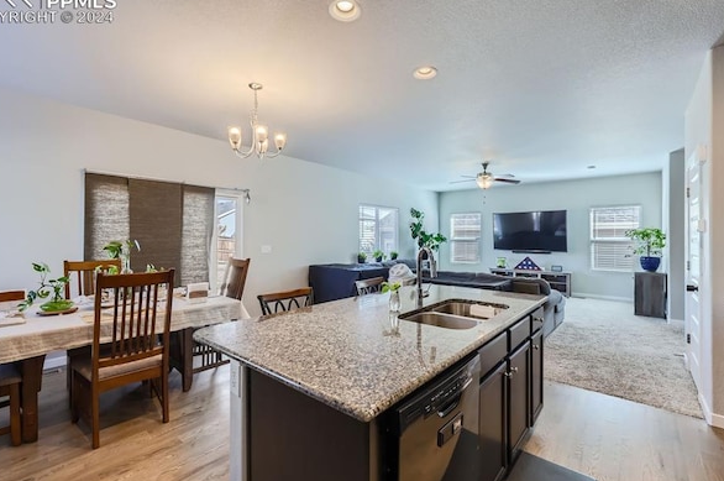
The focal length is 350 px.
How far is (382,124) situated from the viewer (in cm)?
407

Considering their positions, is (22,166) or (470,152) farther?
(470,152)

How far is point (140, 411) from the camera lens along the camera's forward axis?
8.65ft

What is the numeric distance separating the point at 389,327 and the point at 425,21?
6.01 ft

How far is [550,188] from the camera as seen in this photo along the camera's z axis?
8208mm

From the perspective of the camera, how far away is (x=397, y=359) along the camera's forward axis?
1.26 m

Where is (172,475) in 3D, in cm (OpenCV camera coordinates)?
(-107, 132, 195)

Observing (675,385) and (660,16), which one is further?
(675,385)

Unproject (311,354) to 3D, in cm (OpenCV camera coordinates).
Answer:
(-19, 43, 131)

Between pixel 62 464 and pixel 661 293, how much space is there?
24.5 ft

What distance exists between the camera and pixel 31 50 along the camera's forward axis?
249 cm

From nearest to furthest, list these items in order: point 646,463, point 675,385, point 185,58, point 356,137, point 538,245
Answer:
point 646,463 < point 185,58 < point 675,385 < point 356,137 < point 538,245

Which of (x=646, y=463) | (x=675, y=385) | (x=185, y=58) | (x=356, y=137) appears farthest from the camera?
(x=356, y=137)

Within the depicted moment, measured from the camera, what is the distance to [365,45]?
2.41m

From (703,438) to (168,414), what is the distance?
12.0ft

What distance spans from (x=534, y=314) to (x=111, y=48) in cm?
339

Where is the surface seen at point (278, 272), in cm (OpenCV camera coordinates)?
(-132, 51, 551)

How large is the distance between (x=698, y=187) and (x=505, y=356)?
245 cm

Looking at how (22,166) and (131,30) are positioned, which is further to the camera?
(22,166)

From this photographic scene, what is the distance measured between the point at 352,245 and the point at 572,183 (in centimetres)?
519

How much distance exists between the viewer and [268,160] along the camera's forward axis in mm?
5379

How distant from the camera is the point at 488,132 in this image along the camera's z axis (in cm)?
438

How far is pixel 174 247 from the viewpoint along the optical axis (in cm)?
430
